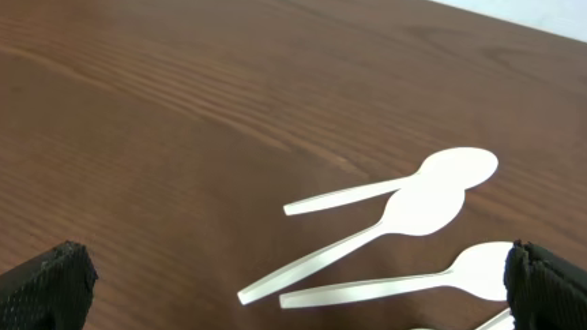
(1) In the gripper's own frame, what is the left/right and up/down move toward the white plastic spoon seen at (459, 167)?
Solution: right 12.6 centimeters, then down 11.3 centimeters
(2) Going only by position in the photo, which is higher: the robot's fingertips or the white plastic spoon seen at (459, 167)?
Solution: the white plastic spoon seen at (459, 167)
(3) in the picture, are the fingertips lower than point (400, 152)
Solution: yes
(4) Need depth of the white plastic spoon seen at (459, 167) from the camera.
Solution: 33.5 centimeters
